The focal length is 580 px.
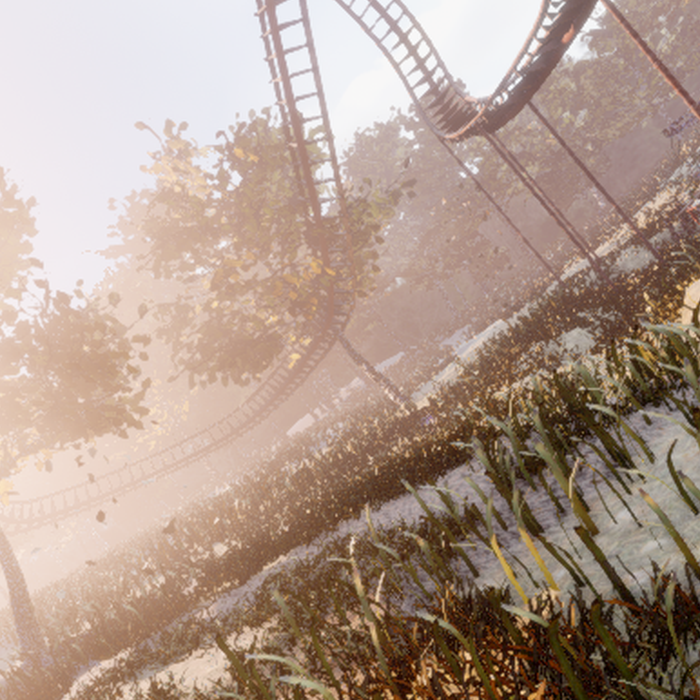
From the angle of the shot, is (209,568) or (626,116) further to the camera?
(626,116)

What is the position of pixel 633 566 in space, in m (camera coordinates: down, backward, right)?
(1.80, -4.70, 2.31)

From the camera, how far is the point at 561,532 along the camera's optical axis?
242 inches

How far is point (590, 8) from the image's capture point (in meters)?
19.8

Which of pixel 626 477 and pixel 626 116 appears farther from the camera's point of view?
pixel 626 116

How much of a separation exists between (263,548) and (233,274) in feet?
58.4

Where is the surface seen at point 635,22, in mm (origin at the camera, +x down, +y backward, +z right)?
(-37593, -77362, 33228)

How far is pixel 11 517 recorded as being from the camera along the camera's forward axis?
114 ft

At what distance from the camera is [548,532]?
6.33 metres

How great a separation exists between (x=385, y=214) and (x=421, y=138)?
46.7 m

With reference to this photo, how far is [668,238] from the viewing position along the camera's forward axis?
29726 millimetres

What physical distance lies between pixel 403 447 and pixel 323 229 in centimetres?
1198

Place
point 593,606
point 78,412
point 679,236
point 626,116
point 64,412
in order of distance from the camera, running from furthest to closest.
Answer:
point 626,116 > point 679,236 > point 78,412 > point 64,412 > point 593,606

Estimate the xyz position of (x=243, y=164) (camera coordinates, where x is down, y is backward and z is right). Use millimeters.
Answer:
(-9905, -33419, -5986)

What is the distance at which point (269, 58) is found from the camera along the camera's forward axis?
27.0 metres

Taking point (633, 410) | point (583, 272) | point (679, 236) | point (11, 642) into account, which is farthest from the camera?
point (583, 272)

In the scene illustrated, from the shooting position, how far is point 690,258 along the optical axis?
20674 millimetres

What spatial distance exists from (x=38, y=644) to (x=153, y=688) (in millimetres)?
9478

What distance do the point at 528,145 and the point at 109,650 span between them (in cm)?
8651

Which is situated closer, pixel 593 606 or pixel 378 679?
pixel 593 606

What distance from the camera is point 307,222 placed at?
102ft

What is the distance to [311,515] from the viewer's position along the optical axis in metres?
15.2

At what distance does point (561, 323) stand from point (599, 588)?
65.2 ft
